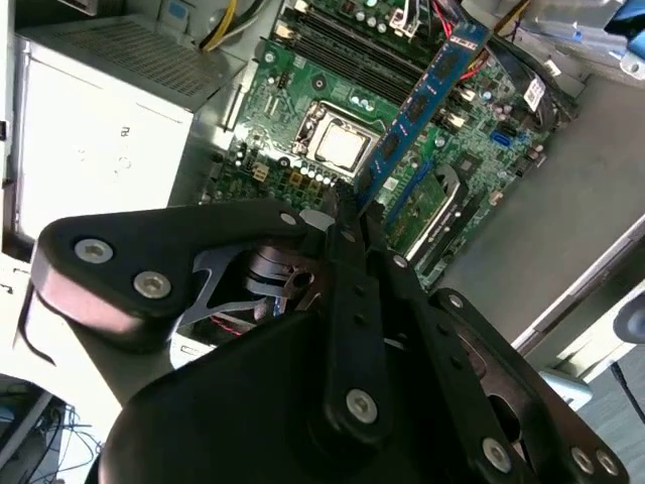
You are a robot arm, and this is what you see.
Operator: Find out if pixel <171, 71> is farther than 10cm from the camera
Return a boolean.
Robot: true
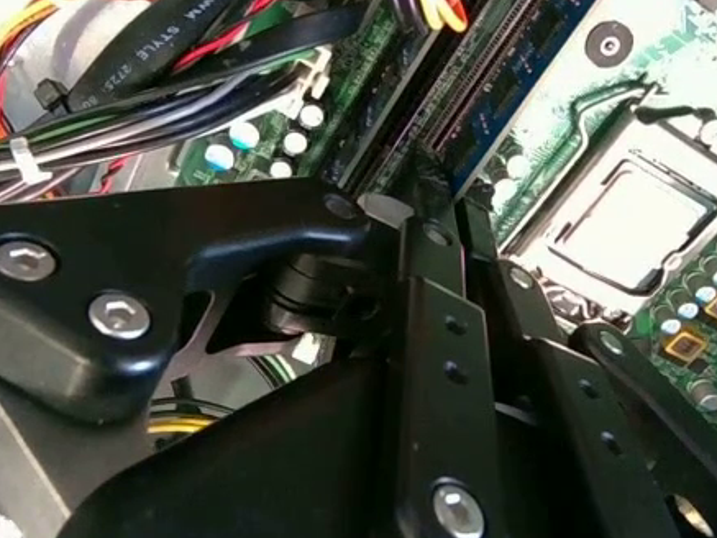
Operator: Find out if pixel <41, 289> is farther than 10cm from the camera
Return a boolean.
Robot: false
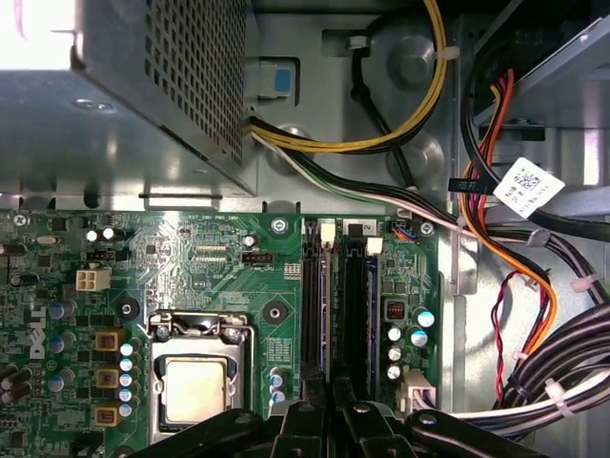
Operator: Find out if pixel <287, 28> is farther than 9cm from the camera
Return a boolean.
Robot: true
